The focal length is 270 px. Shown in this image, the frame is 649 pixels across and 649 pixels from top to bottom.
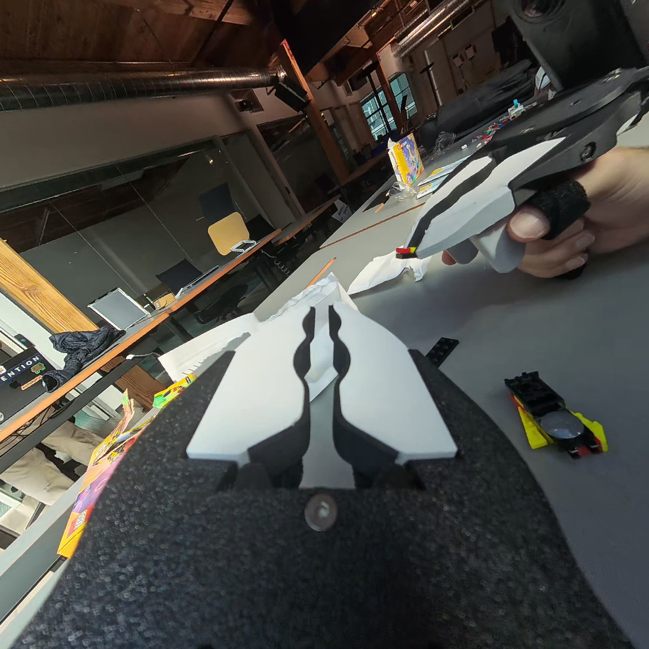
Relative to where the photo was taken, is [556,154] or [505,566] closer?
[505,566]

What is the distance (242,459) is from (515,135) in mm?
241

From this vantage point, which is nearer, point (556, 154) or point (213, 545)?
point (213, 545)

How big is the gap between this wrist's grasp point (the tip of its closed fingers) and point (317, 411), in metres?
0.142

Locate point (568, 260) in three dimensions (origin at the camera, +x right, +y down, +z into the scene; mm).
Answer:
(180, -48, 201)

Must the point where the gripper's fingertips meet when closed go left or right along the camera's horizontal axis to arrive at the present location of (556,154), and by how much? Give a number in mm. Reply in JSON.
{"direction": "right", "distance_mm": 119}

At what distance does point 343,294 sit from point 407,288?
0.342 ft

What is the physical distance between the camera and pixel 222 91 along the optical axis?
3881mm

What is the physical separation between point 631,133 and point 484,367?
1.579ft

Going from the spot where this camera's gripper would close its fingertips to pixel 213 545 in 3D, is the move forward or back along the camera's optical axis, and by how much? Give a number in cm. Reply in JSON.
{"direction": "back", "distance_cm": 9.8}

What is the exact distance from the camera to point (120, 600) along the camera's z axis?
0.040 m

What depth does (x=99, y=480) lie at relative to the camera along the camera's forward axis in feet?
0.864

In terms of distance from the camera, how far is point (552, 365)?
6.85 inches

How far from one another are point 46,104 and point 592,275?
3.854m

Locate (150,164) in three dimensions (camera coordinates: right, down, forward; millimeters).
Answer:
(-2456, -2260, 3853)

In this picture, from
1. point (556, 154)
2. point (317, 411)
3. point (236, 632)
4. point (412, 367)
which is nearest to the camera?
point (236, 632)

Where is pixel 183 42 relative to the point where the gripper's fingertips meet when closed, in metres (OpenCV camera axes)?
(-2.019, -4.013, 3.743)

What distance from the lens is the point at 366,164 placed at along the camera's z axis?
437.9 centimetres

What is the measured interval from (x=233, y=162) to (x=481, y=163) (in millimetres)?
5662

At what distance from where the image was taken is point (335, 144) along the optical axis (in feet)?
15.873

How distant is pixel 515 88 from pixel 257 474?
167.2 cm

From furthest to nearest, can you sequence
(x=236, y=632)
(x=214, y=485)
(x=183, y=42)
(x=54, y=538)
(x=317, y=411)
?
1. (x=183, y=42)
2. (x=54, y=538)
3. (x=317, y=411)
4. (x=214, y=485)
5. (x=236, y=632)

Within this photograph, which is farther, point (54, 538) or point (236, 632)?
point (54, 538)

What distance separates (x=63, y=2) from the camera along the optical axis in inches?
101.84

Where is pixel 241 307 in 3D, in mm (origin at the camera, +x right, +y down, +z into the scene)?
(-1319, -266, 4328)

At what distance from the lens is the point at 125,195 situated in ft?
11.665

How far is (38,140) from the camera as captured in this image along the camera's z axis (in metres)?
2.937
